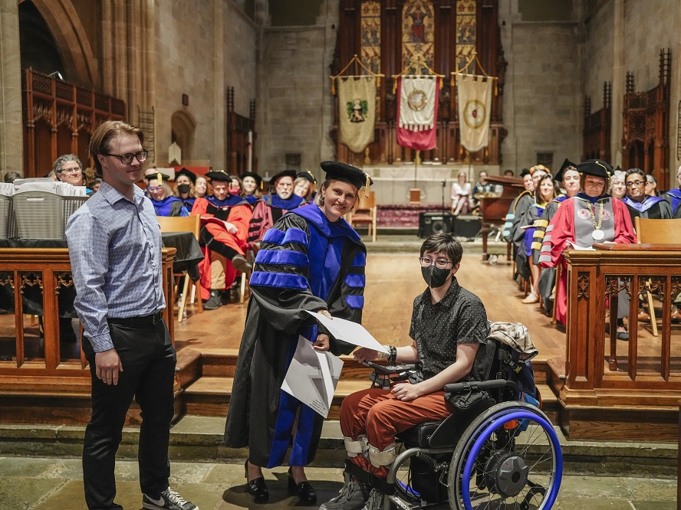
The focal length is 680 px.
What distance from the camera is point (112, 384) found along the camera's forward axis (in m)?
2.59

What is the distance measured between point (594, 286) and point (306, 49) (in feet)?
55.0

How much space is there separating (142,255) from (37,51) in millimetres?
12717

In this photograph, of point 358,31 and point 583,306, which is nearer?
point 583,306

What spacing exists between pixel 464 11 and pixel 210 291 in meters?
14.2

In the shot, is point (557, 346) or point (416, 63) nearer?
point (557, 346)

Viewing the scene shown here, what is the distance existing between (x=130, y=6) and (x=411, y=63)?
8.64 meters

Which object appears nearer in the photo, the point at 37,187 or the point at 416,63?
the point at 37,187

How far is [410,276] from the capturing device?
29.7 ft

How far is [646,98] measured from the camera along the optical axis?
12.6 meters

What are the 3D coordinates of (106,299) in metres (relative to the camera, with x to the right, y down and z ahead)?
(-0.88, 0.17, 2.57)

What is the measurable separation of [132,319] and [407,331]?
307 centimetres

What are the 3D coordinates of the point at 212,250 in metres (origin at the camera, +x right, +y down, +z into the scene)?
(-1.28, -0.04, 6.85)

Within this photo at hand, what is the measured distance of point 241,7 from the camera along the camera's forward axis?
1762 centimetres

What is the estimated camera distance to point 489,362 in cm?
271

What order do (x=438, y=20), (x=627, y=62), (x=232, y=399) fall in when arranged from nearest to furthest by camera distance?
(x=232, y=399)
(x=627, y=62)
(x=438, y=20)

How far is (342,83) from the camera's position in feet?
56.3

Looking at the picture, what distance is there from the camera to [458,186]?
608 inches

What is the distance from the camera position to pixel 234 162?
16694mm

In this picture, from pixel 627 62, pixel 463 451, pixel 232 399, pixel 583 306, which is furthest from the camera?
pixel 627 62

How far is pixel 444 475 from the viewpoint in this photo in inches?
106

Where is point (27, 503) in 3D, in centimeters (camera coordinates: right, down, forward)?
(-146, 116, 319)

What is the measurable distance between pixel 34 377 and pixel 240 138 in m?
14.1
